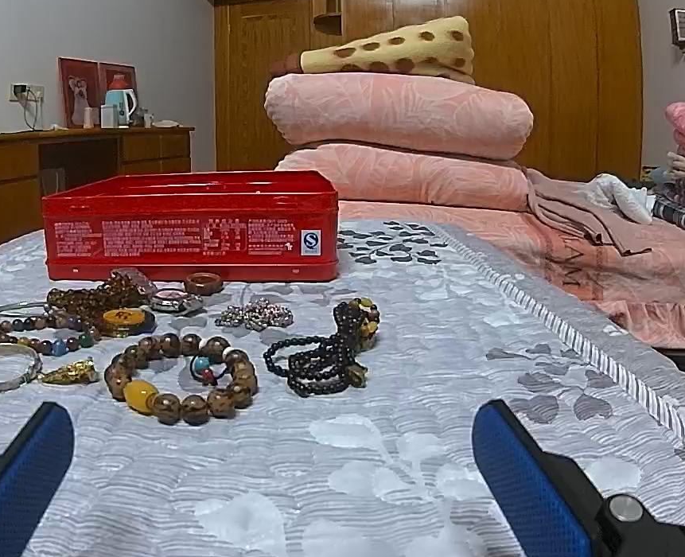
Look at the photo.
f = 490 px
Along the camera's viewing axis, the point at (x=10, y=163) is 155.0 cm out.
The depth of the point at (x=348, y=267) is 42.0 cm.
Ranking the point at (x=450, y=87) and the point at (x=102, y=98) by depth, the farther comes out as the point at (x=102, y=98).
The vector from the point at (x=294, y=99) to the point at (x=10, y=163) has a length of 125.2 cm.
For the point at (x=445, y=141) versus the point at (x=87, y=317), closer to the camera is the point at (x=87, y=317).
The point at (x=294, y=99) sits 111.5 cm from the camera.
